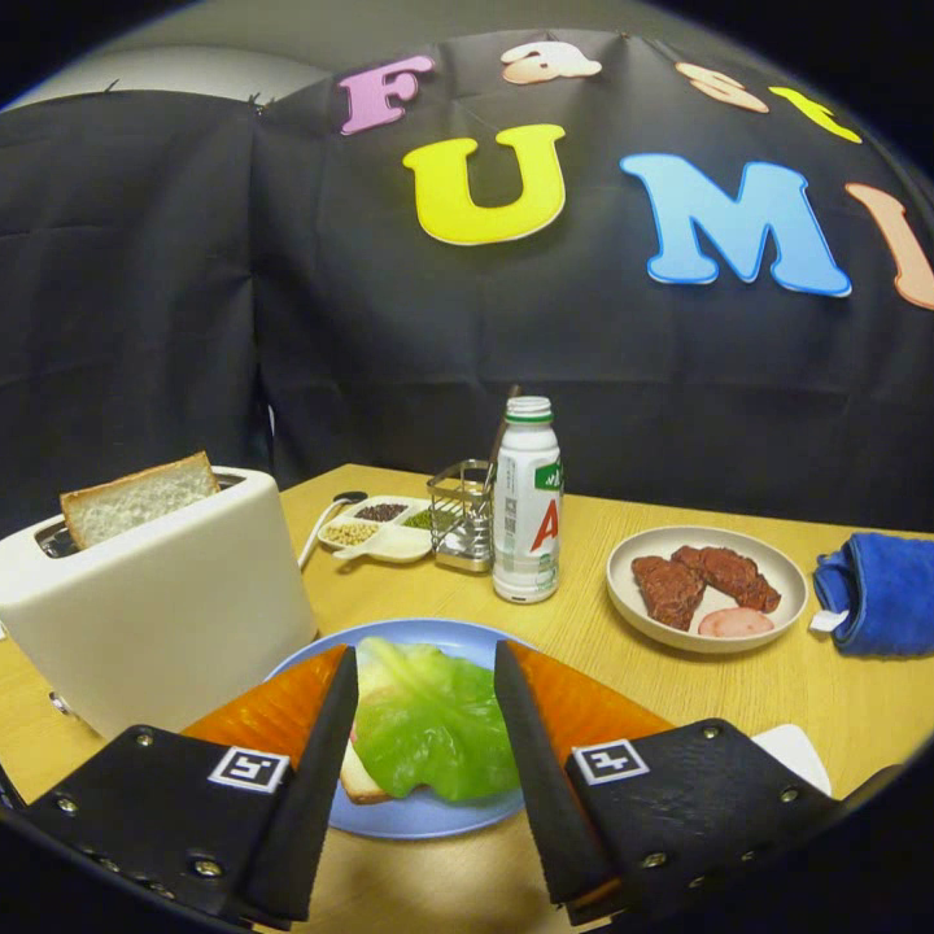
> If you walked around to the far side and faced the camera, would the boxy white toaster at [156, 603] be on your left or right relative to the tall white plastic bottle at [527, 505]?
right
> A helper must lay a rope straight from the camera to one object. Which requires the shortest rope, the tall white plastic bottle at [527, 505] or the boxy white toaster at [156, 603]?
the boxy white toaster
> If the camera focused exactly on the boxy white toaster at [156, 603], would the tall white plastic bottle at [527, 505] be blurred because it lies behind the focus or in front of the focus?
behind the focus
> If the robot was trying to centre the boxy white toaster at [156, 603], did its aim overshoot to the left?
no
